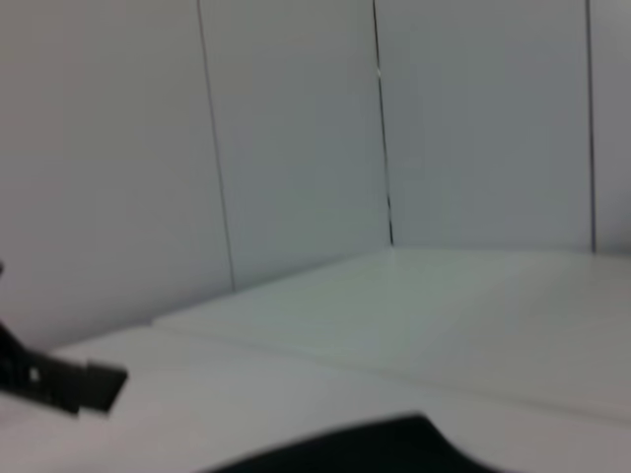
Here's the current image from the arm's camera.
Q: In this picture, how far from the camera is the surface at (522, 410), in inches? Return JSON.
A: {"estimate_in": 18.6}
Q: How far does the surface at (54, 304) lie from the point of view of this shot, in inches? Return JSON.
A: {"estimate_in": 32.1}
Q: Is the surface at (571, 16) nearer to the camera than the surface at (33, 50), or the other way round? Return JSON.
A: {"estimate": "surface at (33, 50)"}
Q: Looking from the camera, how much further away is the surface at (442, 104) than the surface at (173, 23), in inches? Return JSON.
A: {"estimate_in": 8.4}
